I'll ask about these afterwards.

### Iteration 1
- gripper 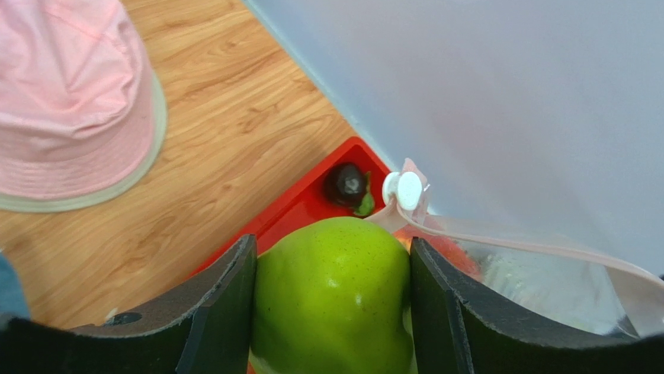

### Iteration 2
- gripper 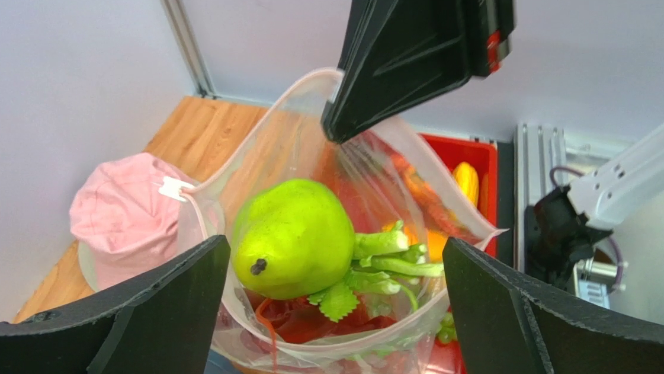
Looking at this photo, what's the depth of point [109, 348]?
approx. 71 millimetres
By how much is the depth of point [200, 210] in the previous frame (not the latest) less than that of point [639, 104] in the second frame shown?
208 millimetres
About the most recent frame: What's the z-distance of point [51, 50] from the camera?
approx. 580 millimetres
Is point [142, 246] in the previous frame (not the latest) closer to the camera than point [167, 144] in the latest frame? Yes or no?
yes
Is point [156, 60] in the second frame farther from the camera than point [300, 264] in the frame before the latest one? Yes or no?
yes
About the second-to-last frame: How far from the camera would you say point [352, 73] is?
approx. 710 millimetres
